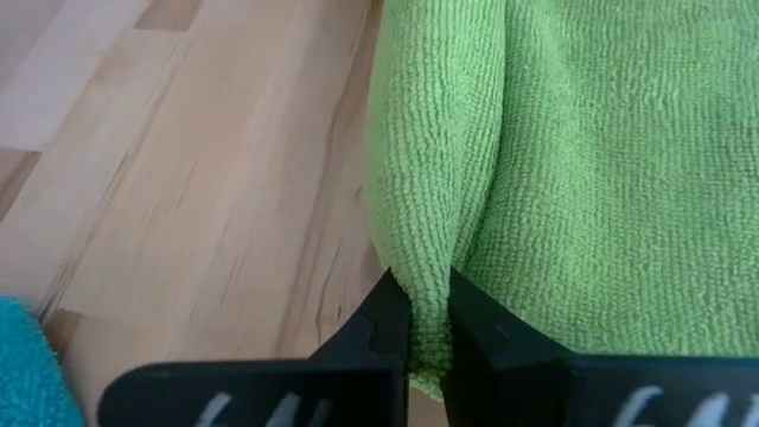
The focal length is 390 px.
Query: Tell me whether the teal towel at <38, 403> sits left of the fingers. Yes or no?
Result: yes
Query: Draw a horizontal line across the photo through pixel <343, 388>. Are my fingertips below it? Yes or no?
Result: no
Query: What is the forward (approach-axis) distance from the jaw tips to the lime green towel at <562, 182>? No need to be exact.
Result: 1 inch
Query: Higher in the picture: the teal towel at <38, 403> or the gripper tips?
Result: the gripper tips
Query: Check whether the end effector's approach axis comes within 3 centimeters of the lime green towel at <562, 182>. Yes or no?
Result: no
